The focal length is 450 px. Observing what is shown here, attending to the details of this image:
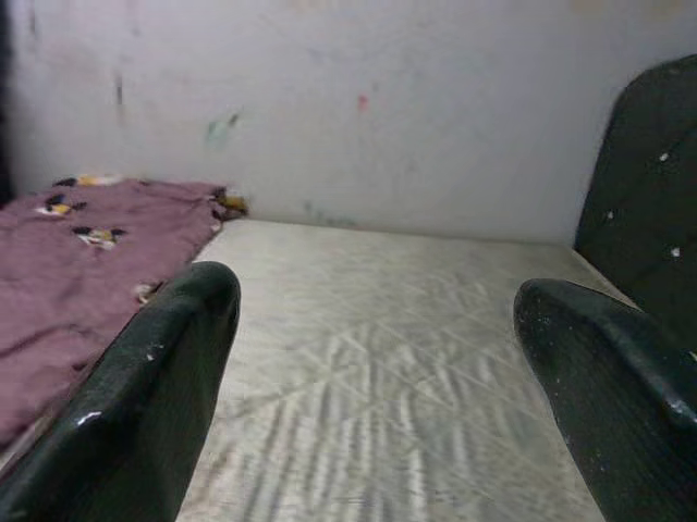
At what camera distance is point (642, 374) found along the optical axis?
6.3cm

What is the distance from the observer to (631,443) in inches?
2.54

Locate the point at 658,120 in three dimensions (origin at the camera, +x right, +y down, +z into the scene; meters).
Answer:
(0.687, -0.317, 0.996)

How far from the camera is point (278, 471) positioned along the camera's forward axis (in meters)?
0.553

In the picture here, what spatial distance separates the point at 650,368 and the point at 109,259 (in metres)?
1.102

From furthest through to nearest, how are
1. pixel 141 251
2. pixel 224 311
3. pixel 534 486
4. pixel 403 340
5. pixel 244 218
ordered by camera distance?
pixel 244 218 → pixel 141 251 → pixel 403 340 → pixel 534 486 → pixel 224 311

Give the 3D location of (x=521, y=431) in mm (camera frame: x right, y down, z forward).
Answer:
(248, 252, 654)

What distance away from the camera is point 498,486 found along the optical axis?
0.562 m

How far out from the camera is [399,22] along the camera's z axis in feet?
3.765

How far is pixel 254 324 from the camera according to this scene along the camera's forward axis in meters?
0.844

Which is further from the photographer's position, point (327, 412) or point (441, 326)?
point (441, 326)

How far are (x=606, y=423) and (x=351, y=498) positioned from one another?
527 millimetres

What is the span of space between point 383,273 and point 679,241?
62.3cm

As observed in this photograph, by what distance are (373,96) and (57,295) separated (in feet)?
2.929

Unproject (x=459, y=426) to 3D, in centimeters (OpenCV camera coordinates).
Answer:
(15.6, 24.4, 65.1)

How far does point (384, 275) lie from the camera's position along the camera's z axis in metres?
1.079

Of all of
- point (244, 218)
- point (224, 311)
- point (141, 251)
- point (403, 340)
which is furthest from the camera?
point (244, 218)

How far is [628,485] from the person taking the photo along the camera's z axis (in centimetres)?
6.6

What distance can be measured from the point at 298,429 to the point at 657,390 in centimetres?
61.2

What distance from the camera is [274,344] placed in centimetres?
79.2

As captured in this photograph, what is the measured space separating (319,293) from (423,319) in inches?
9.08

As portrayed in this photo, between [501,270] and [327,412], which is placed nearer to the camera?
[327,412]

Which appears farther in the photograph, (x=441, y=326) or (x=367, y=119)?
(x=367, y=119)
